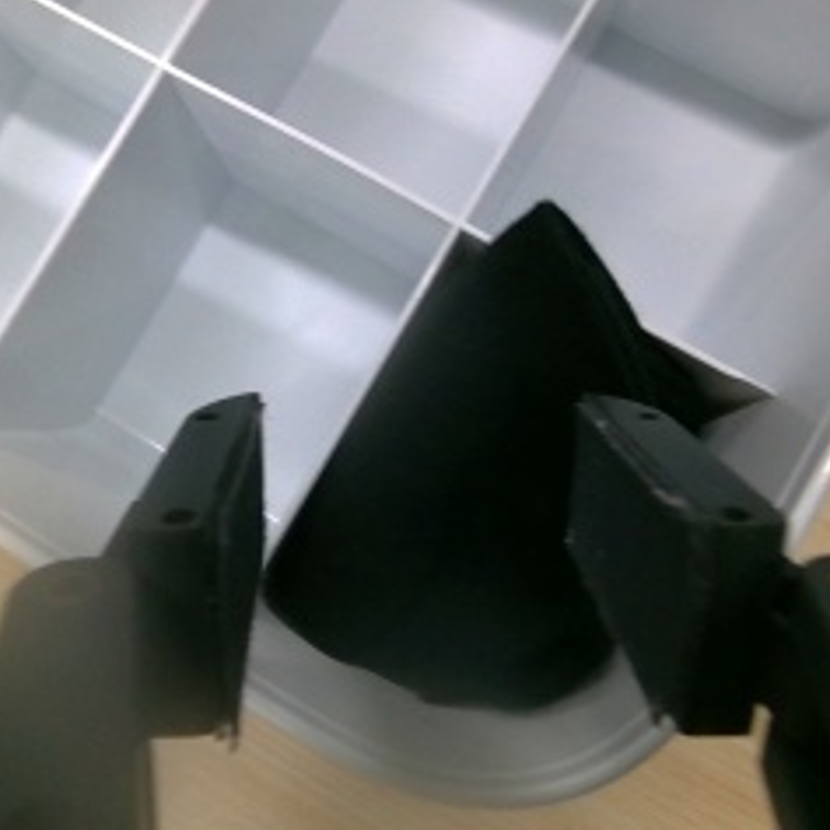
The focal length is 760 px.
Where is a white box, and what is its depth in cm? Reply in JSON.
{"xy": [15, 215], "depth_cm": 19.4}
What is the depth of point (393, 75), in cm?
19.1
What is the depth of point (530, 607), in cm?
12.4
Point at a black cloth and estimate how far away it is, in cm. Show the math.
Pixel: (422, 579)
Opposite edges: (396, 681), (620, 292)
Size in the image = sqrt((620 - 396)^2 + (681 - 292)^2) = 449 px
Actual size ≈ 7.3 cm
Depth = focal length * actual size / size in the image = 760 * 7.3 / 449 = 12.4 cm
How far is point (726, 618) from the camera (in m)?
0.068
